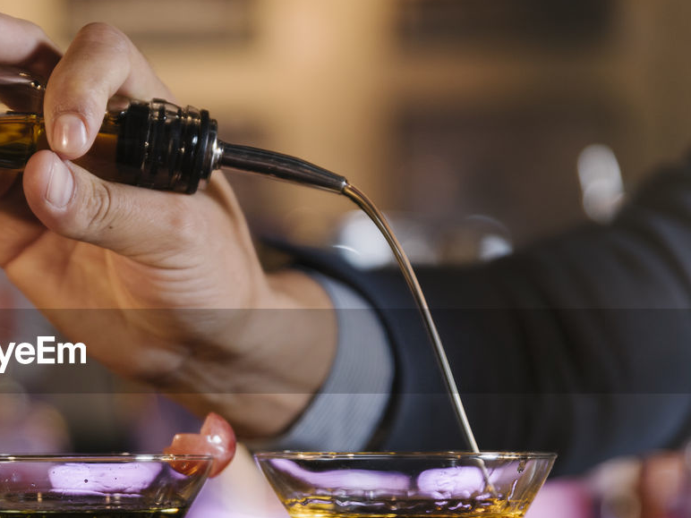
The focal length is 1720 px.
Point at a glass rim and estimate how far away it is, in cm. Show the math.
Location: (405, 455)
Edge pixels: (253, 455), (556, 455)
Span in the image = 556 - 253 = 303 px
Actual span: about 9.5 cm
Distance = focal length * actual span / span in the image = 1720 * 9.5 / 303 = 53.9 cm
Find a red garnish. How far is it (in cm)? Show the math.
Location: (205, 444)
Edge pixels: (174, 465), (233, 433)
Span in the image = sqrt((233 - 174)^2 + (465 - 433)^2) = 67 px
Actual span: about 2.2 cm
Distance = focal length * actual span / span in the image = 1720 * 2.2 / 67 = 56.5 cm
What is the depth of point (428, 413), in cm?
71.8
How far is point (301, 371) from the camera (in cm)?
67.9
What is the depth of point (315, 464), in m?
0.546
